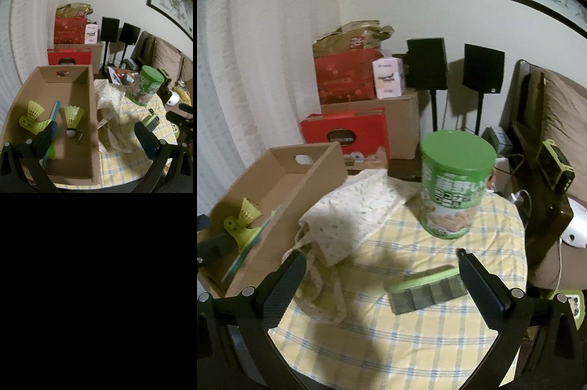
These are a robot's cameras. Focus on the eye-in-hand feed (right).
Looking at this photo, what's the depth of the spot at pixel (437, 47) in cm?
Answer:
49.7 cm.
What's the z-distance of the white cloth bag seen at (352, 210) from the camera in cm?
Answer:
31.3 cm.
Between the white cloth bag seen at (352, 210) and the green-lidded can seen at (453, 180), how far is it in cm?
Answer:
18.2 cm.
